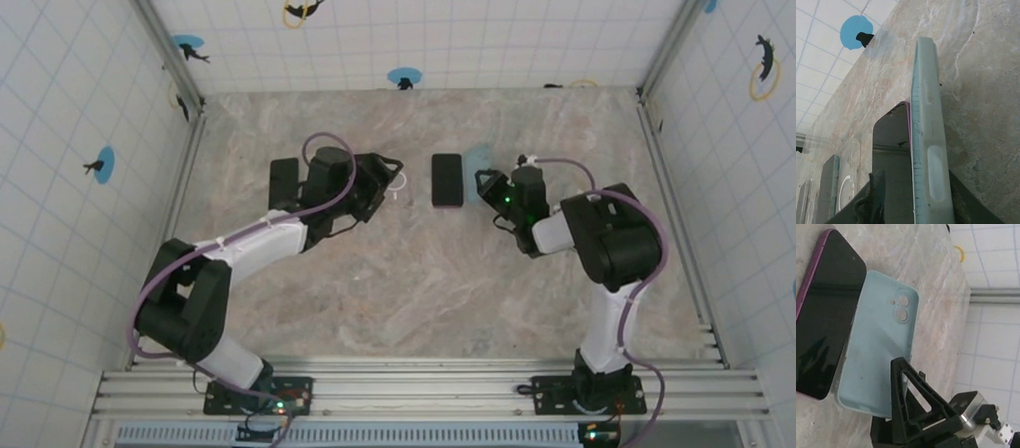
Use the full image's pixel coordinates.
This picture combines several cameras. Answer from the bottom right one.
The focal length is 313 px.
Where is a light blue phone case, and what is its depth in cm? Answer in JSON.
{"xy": [877, 346], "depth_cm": 32.9}
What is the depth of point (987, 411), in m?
0.325
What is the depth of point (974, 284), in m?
0.776
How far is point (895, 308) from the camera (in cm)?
34.5
